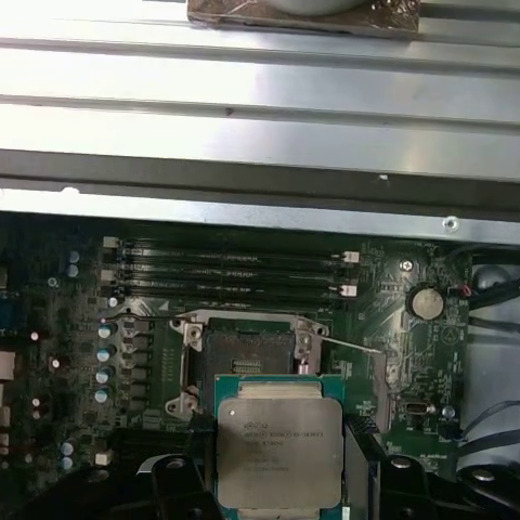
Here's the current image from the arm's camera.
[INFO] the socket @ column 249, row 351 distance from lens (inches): 11.1
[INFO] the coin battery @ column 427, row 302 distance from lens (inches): 10.9
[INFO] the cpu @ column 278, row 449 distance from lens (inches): 5.8
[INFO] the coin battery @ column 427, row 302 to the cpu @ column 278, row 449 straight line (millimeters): 171
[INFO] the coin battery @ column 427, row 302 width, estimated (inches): 1.0
